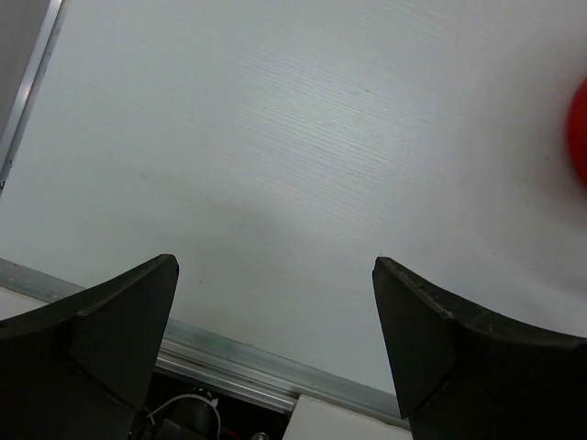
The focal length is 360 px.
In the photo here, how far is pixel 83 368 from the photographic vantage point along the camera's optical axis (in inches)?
3.33

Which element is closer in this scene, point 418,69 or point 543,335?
point 543,335

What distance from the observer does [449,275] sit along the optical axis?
38.7 cm

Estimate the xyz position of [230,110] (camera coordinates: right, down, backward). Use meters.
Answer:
(-0.056, -0.113, -0.359)

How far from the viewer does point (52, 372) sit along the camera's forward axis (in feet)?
0.241

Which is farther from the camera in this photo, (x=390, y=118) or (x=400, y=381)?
(x=390, y=118)

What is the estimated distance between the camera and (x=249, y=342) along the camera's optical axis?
37.6cm

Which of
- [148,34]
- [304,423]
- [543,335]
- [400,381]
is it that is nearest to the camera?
[543,335]

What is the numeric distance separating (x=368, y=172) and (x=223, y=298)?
198 millimetres

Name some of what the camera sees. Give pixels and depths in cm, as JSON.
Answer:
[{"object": "red bin", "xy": [581, 127], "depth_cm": 36.6}]

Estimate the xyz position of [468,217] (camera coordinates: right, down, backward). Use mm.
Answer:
(195, -6, -384)

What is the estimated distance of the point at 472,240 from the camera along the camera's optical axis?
386 mm

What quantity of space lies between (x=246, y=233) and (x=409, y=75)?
23.4 cm

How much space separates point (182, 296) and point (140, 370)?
0.851 ft

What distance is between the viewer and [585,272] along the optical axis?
1.306 feet

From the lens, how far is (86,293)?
0.329 feet

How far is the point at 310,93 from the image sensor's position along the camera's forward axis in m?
0.364

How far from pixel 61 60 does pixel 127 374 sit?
35.6 cm
